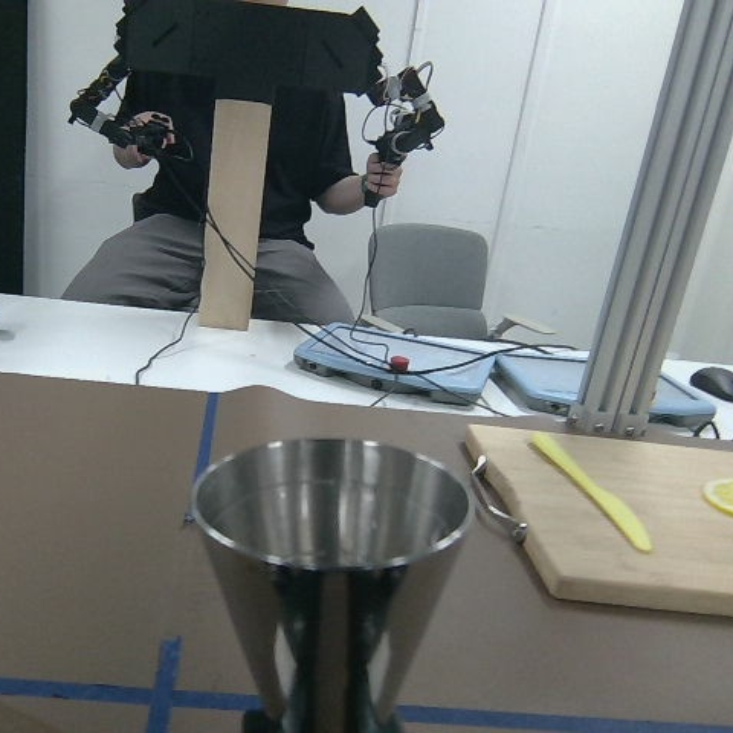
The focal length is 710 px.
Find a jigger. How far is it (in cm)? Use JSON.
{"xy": [353, 611], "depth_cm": 17.3}
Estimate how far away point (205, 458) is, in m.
0.570
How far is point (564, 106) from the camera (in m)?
2.424
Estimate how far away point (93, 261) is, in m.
1.511
